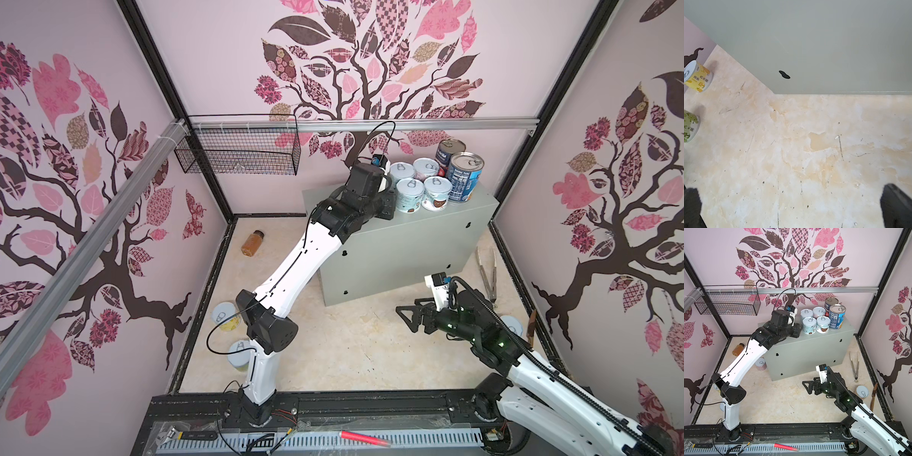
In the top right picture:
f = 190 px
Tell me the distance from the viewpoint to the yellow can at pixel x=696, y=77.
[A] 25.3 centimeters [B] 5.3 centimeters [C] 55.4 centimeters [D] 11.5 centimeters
[C] 55.4 centimeters
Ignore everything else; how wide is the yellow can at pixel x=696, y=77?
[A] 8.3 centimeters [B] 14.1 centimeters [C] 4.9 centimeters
[A] 8.3 centimeters
